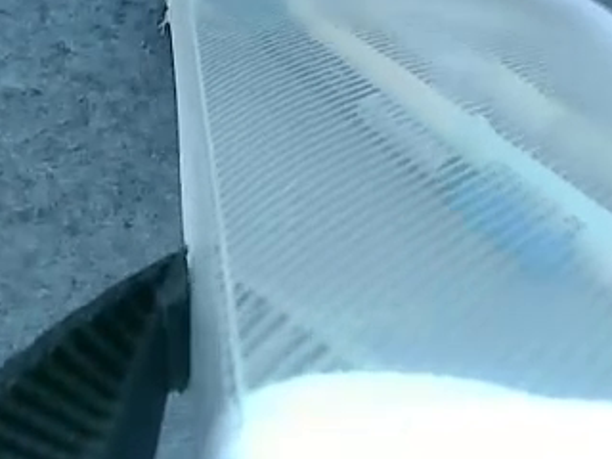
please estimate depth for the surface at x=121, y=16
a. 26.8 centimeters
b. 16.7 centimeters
a

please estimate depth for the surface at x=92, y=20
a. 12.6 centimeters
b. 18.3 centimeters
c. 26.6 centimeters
c

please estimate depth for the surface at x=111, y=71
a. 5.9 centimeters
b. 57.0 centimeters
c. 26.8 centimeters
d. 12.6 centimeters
c

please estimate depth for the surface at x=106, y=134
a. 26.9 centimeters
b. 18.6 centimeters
a

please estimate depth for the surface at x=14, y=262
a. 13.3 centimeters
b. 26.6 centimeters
b

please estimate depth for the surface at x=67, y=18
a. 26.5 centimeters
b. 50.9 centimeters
a

